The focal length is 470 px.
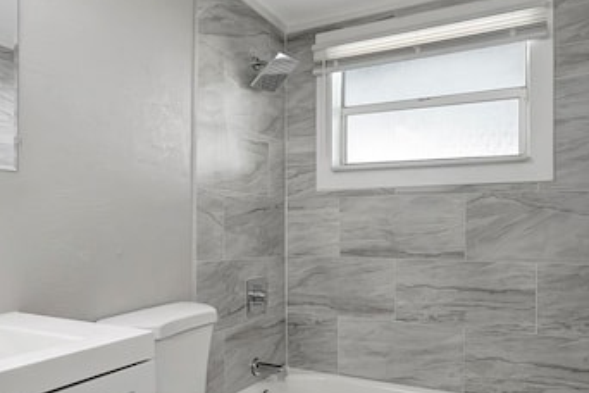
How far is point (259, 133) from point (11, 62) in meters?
1.39

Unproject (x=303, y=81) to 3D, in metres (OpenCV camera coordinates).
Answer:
(0.04, -0.66, 2.85)

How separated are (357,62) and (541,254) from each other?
1.34 metres

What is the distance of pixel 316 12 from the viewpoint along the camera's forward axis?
2.79 metres

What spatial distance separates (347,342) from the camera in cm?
262

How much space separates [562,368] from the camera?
2197 mm

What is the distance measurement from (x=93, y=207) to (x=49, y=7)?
655 mm

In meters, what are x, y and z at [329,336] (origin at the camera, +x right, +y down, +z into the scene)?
(0.19, 0.81, 2.66)

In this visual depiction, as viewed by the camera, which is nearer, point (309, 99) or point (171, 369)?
point (171, 369)

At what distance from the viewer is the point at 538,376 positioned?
7.33ft

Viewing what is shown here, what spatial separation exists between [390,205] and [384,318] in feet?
1.97

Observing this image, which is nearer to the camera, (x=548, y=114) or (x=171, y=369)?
(x=171, y=369)

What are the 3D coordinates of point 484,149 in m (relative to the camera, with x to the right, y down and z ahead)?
(0.95, -0.23, 2.50)

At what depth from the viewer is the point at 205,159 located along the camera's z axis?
2180 mm

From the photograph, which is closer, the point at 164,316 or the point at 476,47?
the point at 164,316

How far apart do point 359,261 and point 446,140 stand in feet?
2.58

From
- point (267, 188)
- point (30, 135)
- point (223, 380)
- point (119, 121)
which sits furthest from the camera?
point (267, 188)

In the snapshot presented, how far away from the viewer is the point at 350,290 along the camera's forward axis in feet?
8.68

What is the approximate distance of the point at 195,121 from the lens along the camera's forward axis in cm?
213

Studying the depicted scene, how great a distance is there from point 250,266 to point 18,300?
1264 mm

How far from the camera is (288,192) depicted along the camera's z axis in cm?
285

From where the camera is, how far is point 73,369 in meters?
0.95

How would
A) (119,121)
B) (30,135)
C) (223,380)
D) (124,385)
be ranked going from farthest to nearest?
(223,380), (119,121), (30,135), (124,385)
